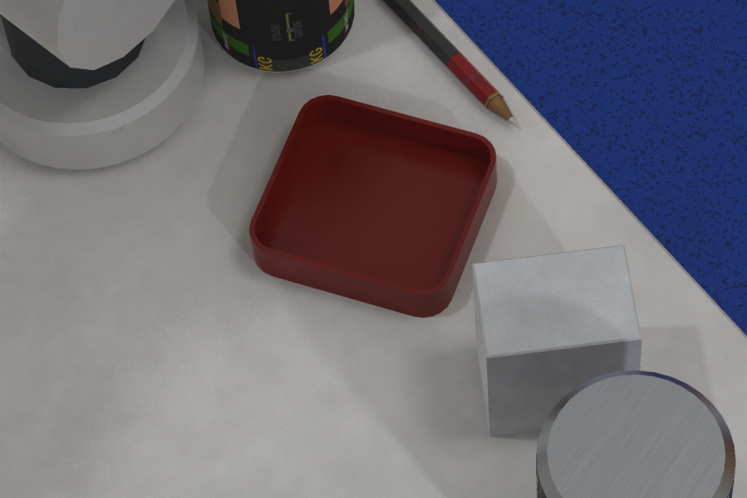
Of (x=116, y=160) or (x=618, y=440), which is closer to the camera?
(x=618, y=440)

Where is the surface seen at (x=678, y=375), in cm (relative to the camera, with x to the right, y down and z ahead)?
(12.8, 5.3, 117.7)

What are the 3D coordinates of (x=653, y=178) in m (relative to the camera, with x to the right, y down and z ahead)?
(0.199, -0.050, 1.985)

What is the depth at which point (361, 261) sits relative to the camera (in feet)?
3.973

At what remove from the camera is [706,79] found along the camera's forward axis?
202.6 centimetres

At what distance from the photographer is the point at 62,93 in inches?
48.28

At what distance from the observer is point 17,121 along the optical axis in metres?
1.223

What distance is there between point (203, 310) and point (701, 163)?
84.6cm

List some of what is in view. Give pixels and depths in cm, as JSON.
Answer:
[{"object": "tray", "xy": [374, 205], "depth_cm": 122.5}]

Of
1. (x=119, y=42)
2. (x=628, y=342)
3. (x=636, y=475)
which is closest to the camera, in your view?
(x=636, y=475)

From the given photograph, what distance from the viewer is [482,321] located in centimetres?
111.6

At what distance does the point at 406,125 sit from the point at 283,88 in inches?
2.61

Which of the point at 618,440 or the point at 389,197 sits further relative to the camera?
the point at 389,197

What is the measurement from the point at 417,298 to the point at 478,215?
0.051 meters

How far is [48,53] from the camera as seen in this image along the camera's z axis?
3.955ft

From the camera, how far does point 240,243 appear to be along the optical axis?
48.13 inches

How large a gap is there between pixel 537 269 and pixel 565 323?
0.027 metres

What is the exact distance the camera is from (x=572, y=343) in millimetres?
1109
